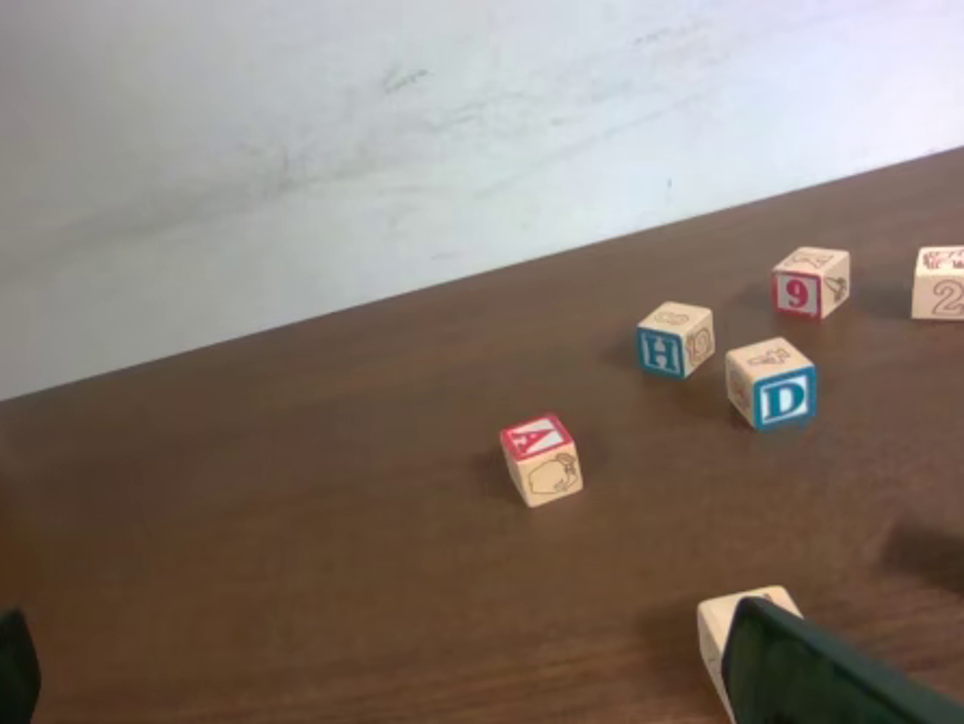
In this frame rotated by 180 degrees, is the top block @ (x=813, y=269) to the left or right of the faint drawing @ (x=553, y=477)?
left
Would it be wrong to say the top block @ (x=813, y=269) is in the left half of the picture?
yes
